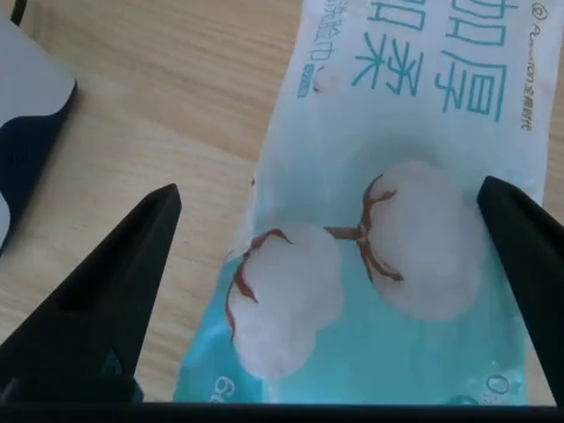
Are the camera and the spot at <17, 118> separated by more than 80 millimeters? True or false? True
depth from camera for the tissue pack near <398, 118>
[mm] 130 millimeters
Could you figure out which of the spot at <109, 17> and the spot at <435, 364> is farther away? The spot at <109, 17>
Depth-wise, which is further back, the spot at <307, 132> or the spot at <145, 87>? The spot at <145, 87>
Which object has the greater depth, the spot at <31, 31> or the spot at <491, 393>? The spot at <31, 31>
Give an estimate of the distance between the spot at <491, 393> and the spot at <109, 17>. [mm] 279 millimeters
